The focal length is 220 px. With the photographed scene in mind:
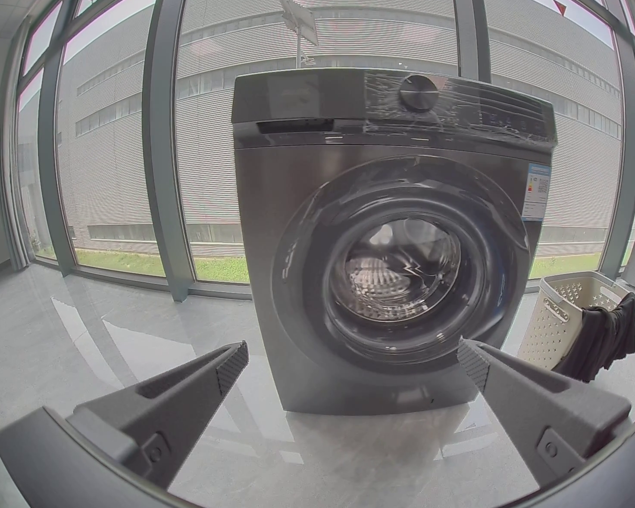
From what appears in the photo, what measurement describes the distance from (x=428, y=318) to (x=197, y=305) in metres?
1.144

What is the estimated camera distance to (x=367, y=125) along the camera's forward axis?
284 millimetres

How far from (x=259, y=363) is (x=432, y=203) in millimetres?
800

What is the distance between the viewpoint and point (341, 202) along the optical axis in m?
0.322

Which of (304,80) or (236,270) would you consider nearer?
(304,80)

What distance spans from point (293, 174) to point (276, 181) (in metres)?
0.030

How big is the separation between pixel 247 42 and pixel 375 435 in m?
1.572

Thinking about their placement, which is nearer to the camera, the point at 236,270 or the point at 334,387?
the point at 334,387

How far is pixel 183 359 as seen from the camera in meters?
0.803

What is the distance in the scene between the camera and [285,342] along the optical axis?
0.474 metres

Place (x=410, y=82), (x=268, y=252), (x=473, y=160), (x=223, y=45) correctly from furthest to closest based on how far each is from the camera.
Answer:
(x=223, y=45) > (x=268, y=252) > (x=473, y=160) > (x=410, y=82)

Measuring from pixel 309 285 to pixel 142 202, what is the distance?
1.328 m

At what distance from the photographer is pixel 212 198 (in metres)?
1.082

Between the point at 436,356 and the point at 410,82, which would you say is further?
the point at 436,356

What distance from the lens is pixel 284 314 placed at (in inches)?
15.82

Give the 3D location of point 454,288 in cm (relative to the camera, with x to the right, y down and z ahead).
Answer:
(27.5, 7.7, 40.4)

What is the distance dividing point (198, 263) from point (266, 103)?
1.177 m

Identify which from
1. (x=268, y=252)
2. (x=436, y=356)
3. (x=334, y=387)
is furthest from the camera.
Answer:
(x=334, y=387)

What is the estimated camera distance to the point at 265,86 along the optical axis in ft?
0.934

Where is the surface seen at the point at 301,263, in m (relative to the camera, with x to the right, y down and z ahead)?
(-0.026, 0.016, 0.364)

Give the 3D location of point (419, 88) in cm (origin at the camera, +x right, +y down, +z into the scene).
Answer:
(14.4, -24.1, 25.0)

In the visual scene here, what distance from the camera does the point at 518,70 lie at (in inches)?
23.01

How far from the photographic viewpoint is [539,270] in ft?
3.282
